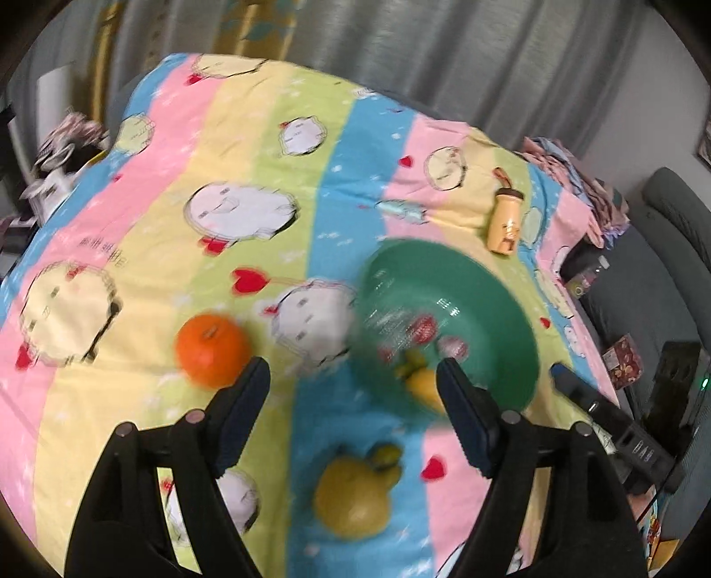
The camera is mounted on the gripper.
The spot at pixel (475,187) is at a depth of 19.7 inches.
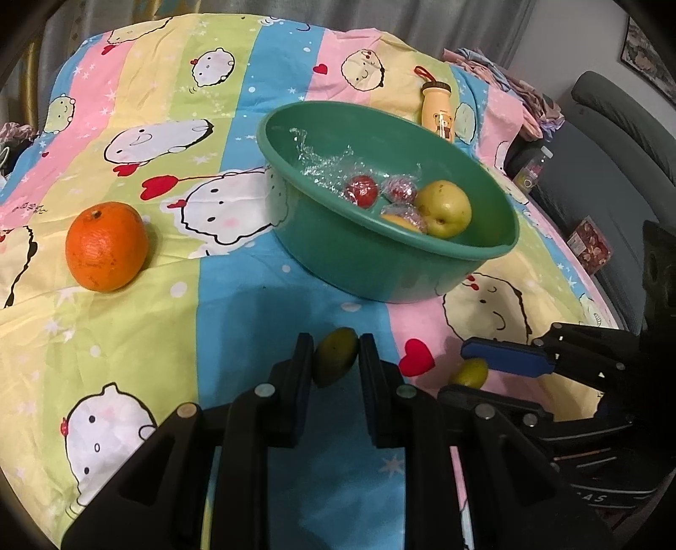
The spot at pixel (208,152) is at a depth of 9.7 inches.
